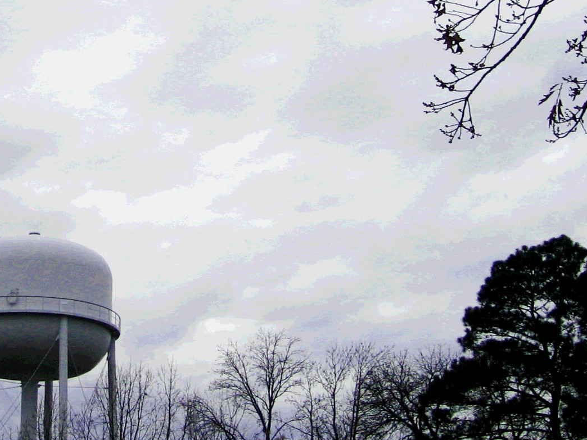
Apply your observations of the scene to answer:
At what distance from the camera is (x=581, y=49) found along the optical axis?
4654 mm

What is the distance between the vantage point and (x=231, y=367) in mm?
31423

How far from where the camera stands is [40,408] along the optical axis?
30.0m

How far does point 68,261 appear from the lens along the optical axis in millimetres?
27834

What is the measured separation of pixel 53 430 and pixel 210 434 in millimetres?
4203

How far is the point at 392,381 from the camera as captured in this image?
88.1ft

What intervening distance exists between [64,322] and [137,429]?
635 centimetres

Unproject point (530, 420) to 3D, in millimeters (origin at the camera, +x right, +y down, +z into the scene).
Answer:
(5271, 4498, 25949)

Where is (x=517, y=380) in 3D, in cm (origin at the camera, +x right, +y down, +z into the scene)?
(518, 374, 2685)

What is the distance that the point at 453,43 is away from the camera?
451 centimetres

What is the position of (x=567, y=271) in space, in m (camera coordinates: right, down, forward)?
(6.77, 1.24, 28.65)

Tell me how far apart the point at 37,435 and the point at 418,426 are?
8682 millimetres

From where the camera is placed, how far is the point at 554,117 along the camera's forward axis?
4.68 metres

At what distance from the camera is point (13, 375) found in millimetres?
28593

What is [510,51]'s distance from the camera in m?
4.56
